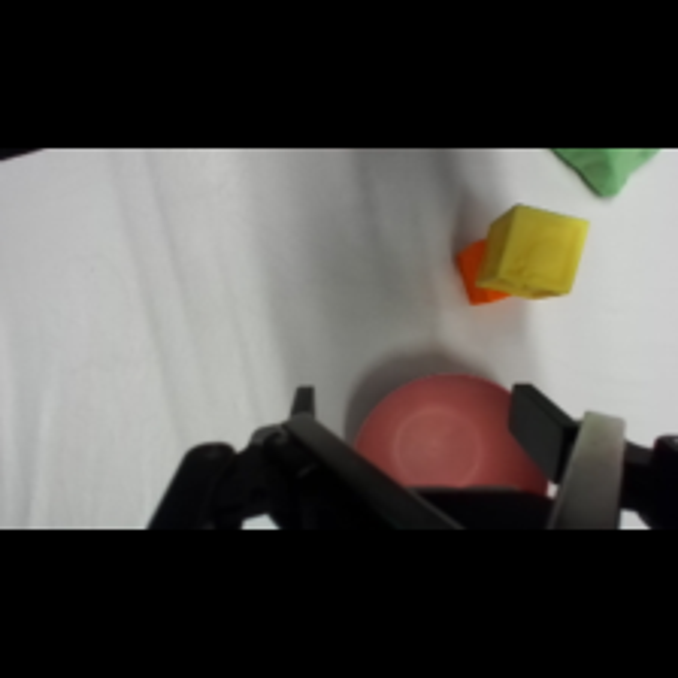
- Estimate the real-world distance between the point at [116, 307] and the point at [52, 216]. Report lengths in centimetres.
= 11.4
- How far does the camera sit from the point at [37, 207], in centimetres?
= 37.8
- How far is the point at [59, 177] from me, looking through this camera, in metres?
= 0.377
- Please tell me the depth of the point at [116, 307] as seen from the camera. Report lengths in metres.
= 0.381
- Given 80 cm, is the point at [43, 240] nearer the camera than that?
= yes
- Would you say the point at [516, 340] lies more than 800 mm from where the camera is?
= no
